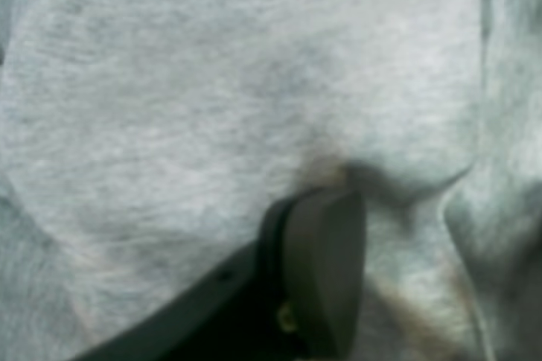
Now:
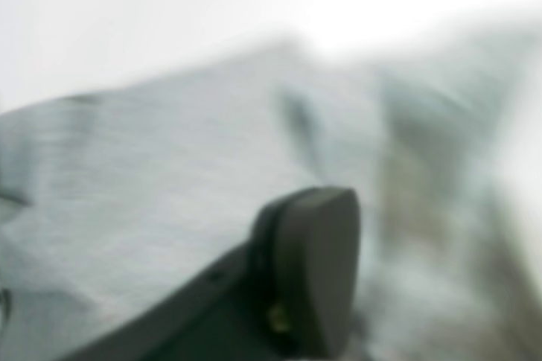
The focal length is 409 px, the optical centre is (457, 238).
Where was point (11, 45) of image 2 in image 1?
out of view
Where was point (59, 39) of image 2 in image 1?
out of view
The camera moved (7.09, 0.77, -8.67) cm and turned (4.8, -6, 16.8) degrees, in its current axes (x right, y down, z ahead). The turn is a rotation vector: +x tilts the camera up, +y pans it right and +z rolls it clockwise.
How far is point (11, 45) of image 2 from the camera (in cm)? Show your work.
In image 1: out of view, so can't triangulate
Estimated depth ≈ 23.6 cm
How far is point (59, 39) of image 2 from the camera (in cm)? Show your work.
In image 1: out of view, so can't triangulate
Estimated depth ≈ 22.9 cm
